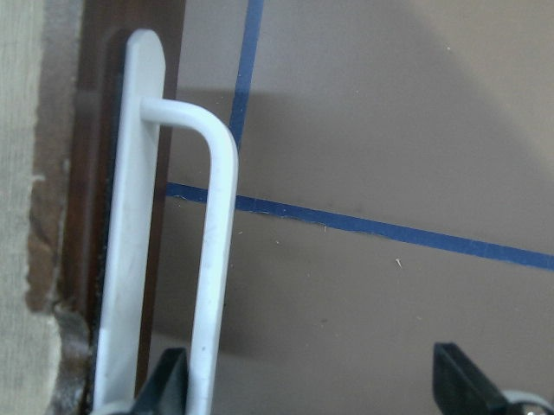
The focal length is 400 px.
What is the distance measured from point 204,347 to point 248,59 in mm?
201

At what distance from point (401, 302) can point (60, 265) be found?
8.39 inches

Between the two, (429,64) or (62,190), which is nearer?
(62,190)

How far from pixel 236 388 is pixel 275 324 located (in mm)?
54

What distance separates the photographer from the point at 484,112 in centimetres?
25.1

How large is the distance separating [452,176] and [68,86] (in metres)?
0.224

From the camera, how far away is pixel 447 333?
0.259 metres

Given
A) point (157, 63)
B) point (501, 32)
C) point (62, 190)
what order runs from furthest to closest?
point (501, 32) → point (157, 63) → point (62, 190)

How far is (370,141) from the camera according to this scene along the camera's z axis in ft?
0.855

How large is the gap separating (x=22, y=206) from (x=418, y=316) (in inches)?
9.02

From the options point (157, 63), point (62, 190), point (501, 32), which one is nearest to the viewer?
point (62, 190)

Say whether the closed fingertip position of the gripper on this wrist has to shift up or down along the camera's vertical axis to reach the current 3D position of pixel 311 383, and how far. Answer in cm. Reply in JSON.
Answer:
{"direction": "down", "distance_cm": 6.0}

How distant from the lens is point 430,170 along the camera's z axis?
0.842 feet

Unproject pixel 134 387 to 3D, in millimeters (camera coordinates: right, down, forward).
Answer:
(-49, 61, 137)

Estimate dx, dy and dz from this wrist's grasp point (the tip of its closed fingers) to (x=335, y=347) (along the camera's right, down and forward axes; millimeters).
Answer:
(26, 35, 108)

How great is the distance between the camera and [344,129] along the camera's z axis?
10.33 inches

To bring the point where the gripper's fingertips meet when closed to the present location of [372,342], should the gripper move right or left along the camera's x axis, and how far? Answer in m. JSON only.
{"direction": "right", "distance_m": 0.050}

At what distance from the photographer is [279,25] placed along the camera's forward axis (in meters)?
0.265

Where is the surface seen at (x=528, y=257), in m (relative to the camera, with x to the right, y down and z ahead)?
(0.157, 0.030, 0.251)

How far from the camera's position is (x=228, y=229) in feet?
0.419

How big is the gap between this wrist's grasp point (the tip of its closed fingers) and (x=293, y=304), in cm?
11.1

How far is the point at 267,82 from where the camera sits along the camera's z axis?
0.877ft

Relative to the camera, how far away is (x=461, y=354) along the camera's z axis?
13.3 cm

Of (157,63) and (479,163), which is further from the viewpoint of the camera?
(479,163)

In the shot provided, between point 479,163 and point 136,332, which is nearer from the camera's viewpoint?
point 136,332

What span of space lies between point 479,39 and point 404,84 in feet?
0.172

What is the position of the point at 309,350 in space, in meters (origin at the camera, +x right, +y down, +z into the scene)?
(0.021, 0.095, 0.271)
